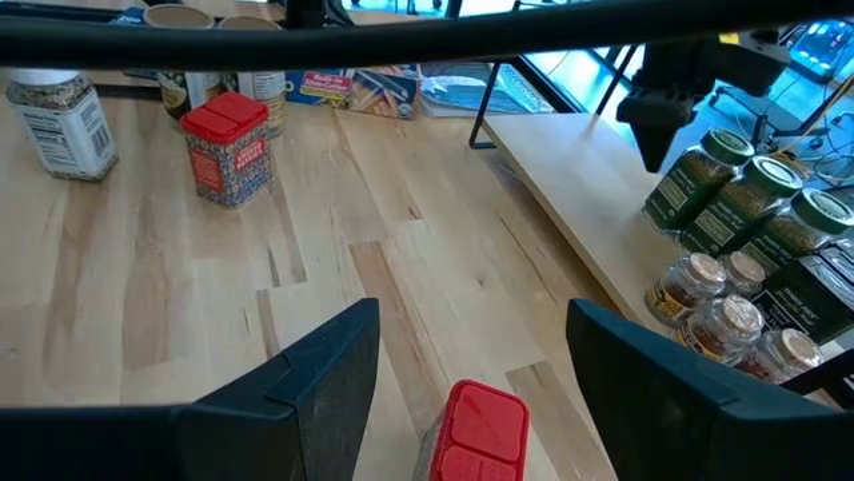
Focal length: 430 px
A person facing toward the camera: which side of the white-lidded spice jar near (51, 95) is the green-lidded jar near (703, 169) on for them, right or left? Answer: left
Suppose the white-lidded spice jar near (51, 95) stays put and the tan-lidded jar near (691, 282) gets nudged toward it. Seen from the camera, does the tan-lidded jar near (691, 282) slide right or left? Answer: left
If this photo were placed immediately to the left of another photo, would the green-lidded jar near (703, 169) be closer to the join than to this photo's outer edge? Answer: yes
